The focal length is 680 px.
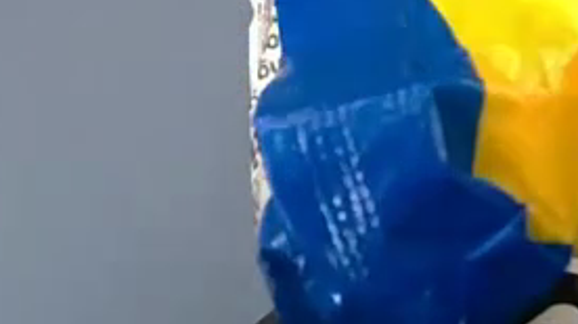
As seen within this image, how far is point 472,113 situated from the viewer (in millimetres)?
55

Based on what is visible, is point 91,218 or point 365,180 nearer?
point 365,180

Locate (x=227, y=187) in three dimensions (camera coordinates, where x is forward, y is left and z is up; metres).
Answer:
(0.293, 0.025, -0.011)

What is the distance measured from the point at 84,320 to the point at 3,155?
78 mm

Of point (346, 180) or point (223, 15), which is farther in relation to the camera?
point (223, 15)

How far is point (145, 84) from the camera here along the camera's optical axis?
0.30 meters

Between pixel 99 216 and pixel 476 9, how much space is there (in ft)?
0.85

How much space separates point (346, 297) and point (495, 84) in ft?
0.07

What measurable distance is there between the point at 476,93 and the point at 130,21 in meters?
0.26

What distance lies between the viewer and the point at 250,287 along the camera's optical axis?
0.29m

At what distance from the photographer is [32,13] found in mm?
304

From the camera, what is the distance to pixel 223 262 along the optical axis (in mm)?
292

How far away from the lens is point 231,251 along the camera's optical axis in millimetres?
292

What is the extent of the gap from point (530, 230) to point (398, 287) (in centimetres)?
1.3

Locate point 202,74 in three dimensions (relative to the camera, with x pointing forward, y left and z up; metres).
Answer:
(0.297, 0.036, 0.037)

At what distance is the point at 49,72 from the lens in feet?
0.99

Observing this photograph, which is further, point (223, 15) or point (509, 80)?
point (223, 15)

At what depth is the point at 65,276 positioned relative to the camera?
0.30m

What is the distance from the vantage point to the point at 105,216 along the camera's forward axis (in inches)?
11.70

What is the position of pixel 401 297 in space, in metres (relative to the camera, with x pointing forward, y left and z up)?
(0.059, -0.010, -0.012)

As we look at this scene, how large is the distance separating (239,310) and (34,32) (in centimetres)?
14.7
